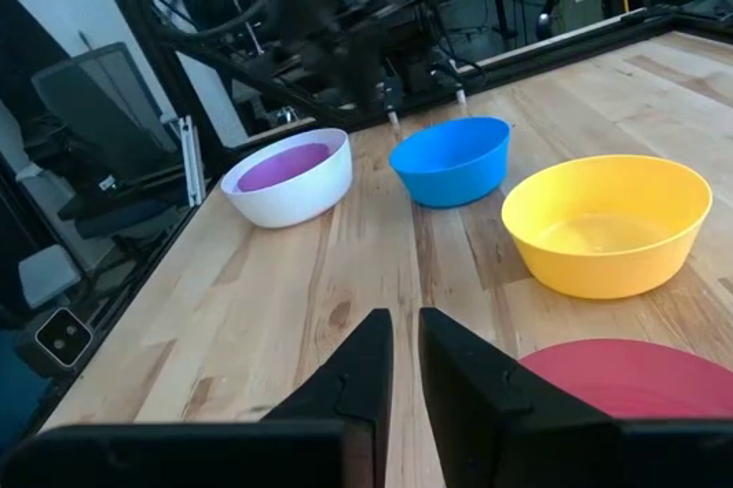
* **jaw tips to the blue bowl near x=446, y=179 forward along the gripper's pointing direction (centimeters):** 30.1
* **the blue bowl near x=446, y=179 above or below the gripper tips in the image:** above
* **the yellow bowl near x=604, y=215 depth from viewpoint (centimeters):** 34.0
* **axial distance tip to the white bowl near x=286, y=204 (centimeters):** 37.8
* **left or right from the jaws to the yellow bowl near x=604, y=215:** right
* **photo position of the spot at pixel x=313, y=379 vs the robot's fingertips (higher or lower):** lower
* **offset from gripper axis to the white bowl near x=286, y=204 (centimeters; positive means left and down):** [10.4, 7.0]
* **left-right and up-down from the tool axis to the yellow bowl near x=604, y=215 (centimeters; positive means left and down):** [-16.6, 4.0]
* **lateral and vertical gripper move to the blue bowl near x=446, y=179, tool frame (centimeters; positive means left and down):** [-5.5, 2.7]
